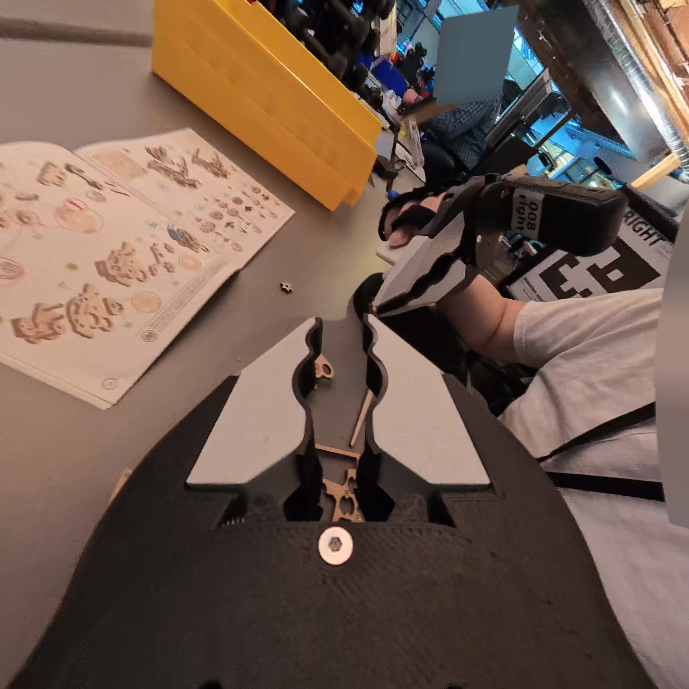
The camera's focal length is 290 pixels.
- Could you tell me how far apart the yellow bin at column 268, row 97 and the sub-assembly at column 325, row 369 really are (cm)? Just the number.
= 33.2
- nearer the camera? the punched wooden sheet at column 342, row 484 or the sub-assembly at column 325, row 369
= punched wooden sheet
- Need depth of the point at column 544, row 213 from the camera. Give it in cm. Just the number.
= 23.2
